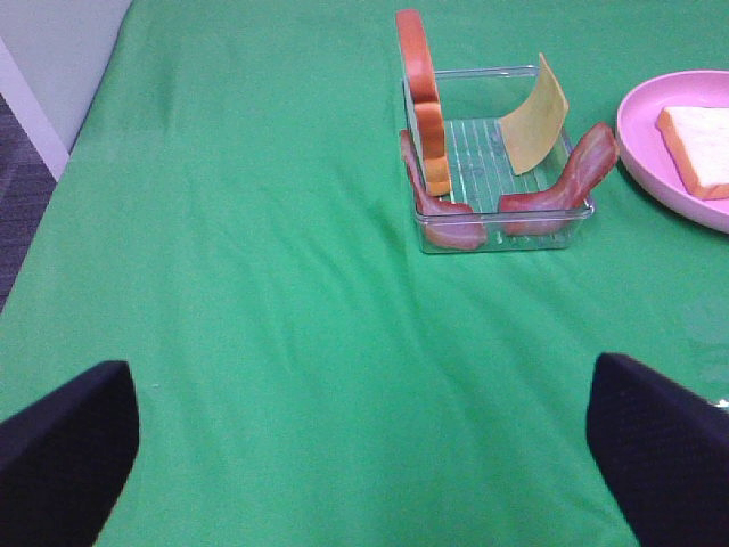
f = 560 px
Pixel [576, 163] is 56 mm above the tabletop.
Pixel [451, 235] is 21 mm above the tabletop.
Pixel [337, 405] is 0 mm above the tabletop.
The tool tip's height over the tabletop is 246 mm.
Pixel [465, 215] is 42 mm above the tabletop.
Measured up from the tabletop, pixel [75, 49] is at 51 mm.
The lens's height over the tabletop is 359 mm.
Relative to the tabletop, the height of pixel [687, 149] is 25 mm.
